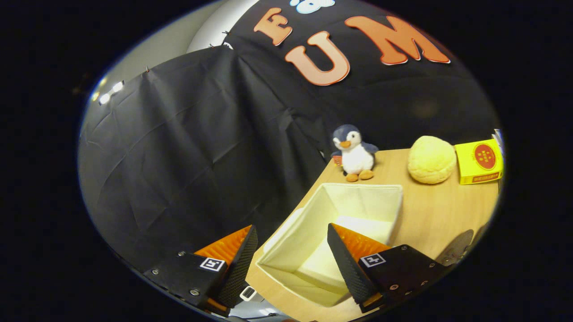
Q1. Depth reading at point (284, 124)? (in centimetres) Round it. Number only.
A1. 88

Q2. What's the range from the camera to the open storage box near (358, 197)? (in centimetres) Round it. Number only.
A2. 29

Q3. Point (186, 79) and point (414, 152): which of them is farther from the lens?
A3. point (186, 79)

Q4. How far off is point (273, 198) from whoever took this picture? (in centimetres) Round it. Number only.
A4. 87

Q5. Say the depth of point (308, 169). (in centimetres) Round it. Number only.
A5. 100

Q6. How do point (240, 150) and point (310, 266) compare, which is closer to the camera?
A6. point (310, 266)

